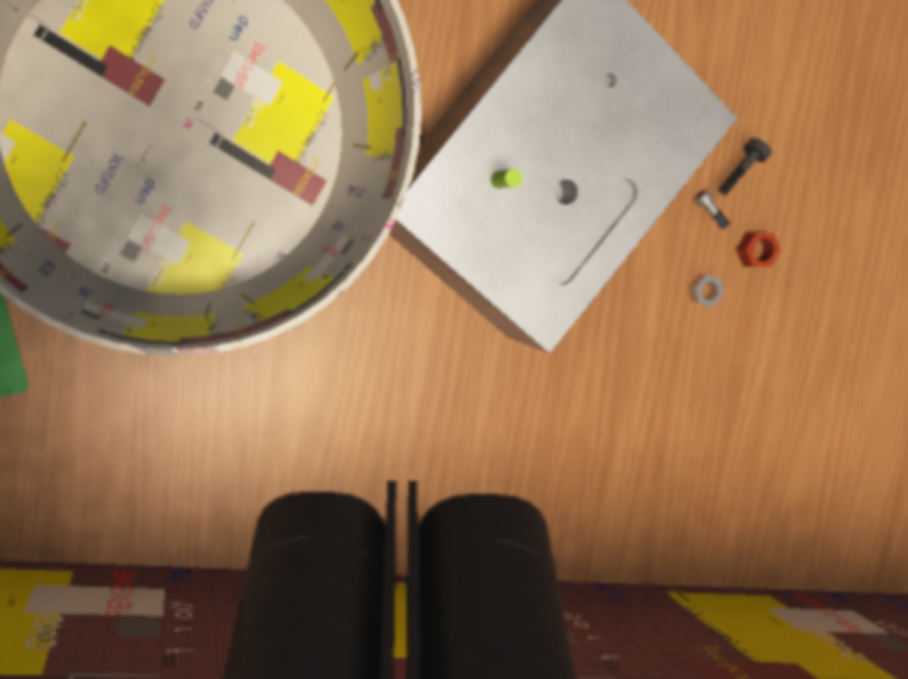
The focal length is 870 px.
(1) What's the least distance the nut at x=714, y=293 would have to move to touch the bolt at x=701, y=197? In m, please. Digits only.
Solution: 0.03
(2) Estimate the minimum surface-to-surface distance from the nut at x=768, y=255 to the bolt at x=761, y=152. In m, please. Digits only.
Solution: 0.03
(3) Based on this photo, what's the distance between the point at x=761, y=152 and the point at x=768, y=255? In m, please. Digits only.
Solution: 0.06
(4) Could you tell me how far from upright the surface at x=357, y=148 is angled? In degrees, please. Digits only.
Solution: 13
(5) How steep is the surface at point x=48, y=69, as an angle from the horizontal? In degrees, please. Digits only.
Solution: 0
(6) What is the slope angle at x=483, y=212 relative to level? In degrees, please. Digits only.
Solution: 0
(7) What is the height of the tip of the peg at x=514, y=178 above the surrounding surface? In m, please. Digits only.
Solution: 0.02
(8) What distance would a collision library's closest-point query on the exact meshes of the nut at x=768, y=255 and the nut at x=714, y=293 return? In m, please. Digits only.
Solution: 0.02
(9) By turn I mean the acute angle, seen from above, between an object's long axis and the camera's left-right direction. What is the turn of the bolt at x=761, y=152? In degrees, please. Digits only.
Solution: 48
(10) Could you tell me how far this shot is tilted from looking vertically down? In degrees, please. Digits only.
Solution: 19
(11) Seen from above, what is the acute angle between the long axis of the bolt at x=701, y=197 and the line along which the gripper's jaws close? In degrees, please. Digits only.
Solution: 45
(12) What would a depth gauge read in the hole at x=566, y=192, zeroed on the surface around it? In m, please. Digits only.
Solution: 0.02
